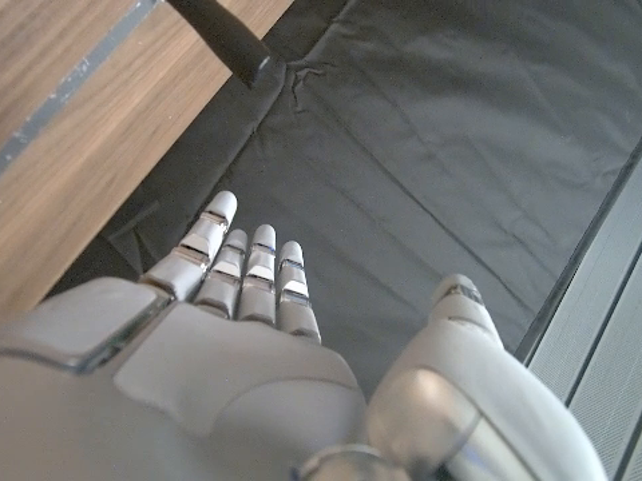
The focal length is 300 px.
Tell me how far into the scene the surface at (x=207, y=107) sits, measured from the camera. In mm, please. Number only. 494
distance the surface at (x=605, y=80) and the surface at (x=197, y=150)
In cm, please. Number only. 99.8
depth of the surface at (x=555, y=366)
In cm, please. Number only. 77.3
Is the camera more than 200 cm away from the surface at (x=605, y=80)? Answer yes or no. no
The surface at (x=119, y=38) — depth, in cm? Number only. 22.7
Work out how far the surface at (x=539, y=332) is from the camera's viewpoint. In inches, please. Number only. 30.0
